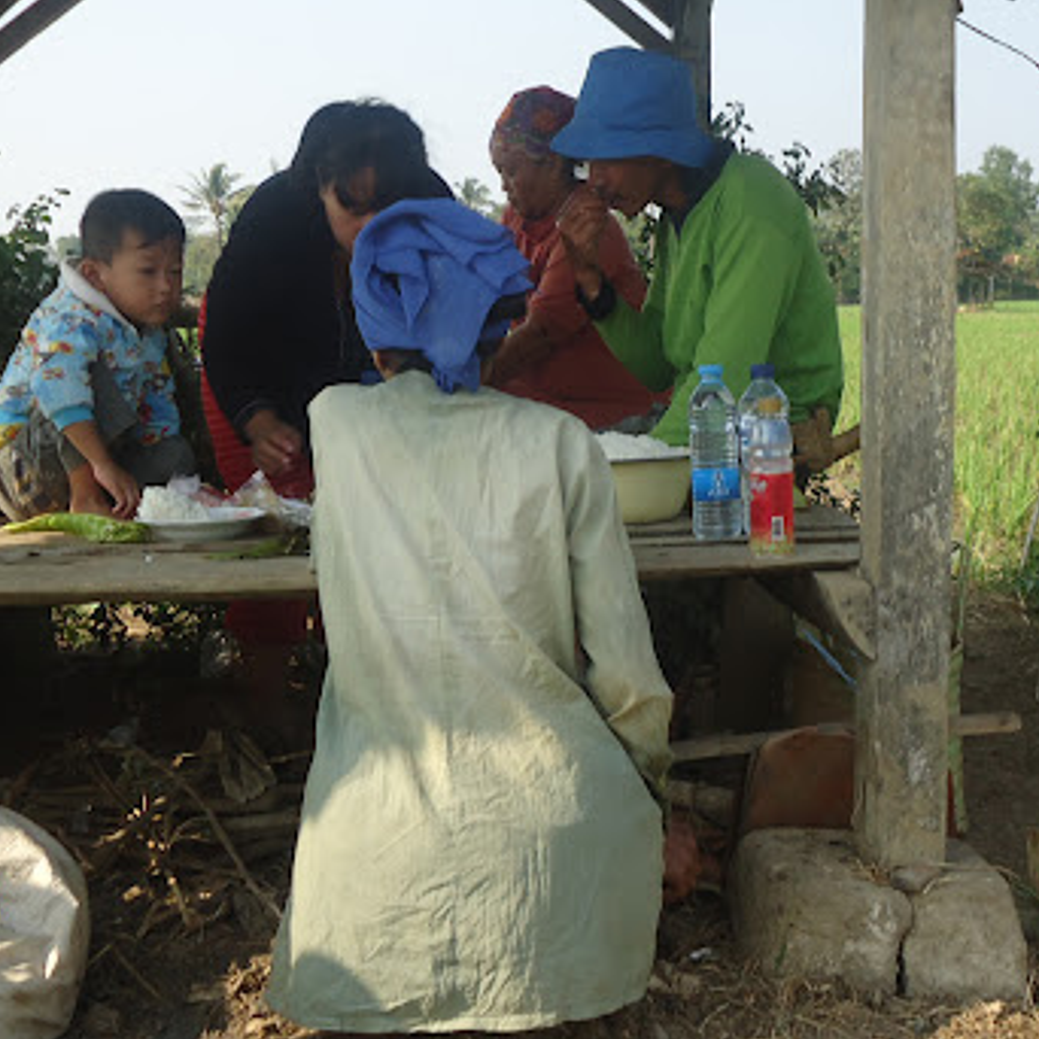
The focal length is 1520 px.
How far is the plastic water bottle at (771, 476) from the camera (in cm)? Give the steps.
Opposite edges: (766, 379), (770, 552)
Physical size: about 36.4 cm
Size in pixels = sqrt((770 - 766)^2 + (552 - 379)^2) = 173 px
Depth = focal length * physical size / size in pixels = 1520 * 36.4 / 173 = 319.8 cm
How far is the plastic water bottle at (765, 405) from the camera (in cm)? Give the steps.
Opposite edges: (758, 363), (767, 449)
Physical size: about 19.3 cm
Size in pixels = sqrt((767 - 758)^2 + (449 - 363)^2) = 86 px
Depth = focal length * physical size / size in pixels = 1520 * 19.3 / 86 = 341.1 cm
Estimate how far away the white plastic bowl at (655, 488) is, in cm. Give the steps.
Opposite edges: (613, 481), (690, 481)
Physical size: about 17.7 cm
Size in pixels = 690 - 613 = 77 px
Depth = focal length * physical size / size in pixels = 1520 * 17.7 / 77 = 349.4 cm
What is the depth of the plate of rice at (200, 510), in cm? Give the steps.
Opposite edges: (136, 513), (267, 513)
Physical size: about 30.6 cm
Size in pixels = 267 - 136 = 131 px
Depth = focal length * physical size / size in pixels = 1520 * 30.6 / 131 = 355.1 cm
